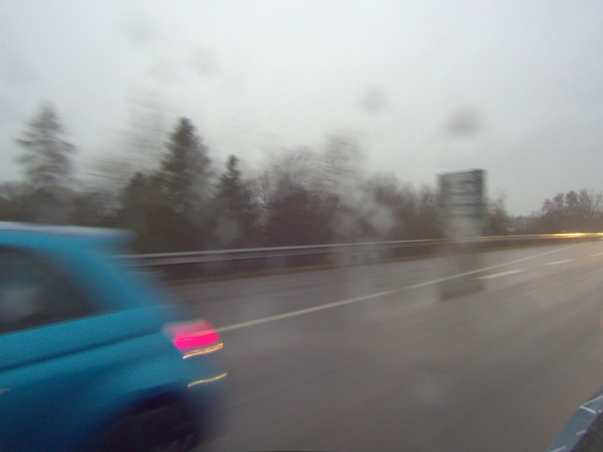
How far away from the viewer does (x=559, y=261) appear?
1455cm

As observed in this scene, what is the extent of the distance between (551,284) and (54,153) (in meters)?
41.6

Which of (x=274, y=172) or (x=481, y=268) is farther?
(x=274, y=172)

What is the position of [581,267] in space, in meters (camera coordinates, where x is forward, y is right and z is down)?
(12.65, 9.27, 1.34)

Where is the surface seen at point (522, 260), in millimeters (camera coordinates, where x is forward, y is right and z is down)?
(15262, 8849, 1312)

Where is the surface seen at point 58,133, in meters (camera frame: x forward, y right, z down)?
(36.45, -24.14, -8.88)

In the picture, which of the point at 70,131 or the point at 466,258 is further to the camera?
the point at 70,131

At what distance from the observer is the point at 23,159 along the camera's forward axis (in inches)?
1424

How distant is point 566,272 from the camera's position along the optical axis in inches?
453

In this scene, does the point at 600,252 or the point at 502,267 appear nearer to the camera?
the point at 502,267

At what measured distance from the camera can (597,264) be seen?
13.9 metres

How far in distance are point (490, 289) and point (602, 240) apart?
33089mm

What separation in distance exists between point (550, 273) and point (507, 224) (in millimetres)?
23084

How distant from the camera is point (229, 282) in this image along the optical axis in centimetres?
931

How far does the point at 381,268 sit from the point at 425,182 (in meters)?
34.4

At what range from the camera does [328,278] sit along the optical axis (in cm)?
1006

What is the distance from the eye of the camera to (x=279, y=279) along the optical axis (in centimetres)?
975

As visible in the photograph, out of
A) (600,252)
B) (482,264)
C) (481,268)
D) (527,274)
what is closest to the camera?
(527,274)

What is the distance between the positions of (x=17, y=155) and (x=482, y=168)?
41435mm

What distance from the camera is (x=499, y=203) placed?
3162cm

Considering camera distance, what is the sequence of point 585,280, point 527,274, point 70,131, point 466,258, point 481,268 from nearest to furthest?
point 585,280
point 527,274
point 481,268
point 466,258
point 70,131

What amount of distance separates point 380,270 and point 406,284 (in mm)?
2547

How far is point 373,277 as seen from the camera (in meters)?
10.2
